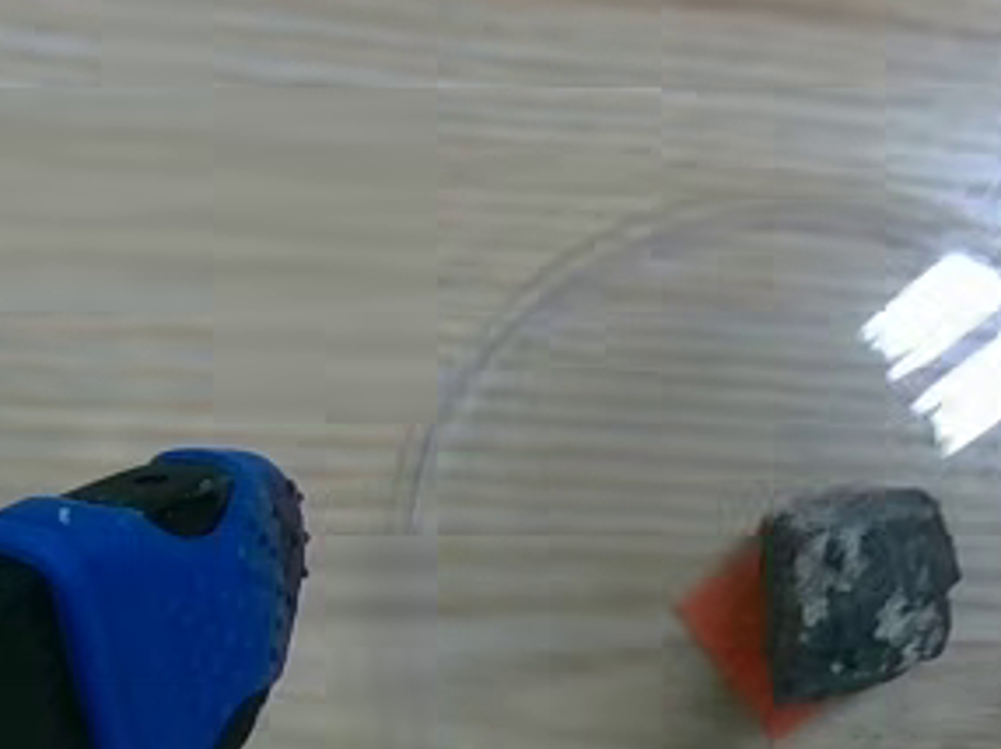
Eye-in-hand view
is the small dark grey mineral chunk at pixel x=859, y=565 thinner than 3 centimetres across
Yes.
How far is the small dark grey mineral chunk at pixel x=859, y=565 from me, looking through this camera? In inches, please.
Roughly 5.6 inches.
